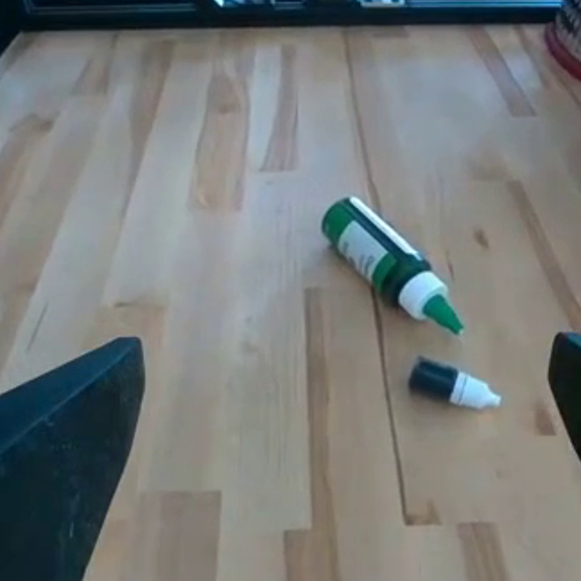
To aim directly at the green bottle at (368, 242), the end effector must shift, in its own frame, down.
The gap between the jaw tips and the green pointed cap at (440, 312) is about 24.0 cm.
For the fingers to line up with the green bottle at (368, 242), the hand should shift 2.8 cm right.
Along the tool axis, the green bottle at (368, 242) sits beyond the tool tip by 25.1 cm.
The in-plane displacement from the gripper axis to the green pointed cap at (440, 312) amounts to 6.7 cm right and 8.8 cm down.
